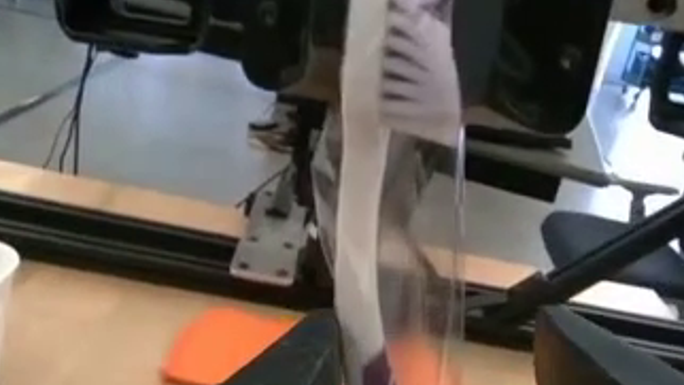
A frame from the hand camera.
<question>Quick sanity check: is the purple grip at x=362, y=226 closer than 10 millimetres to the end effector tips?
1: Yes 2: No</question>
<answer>2</answer>
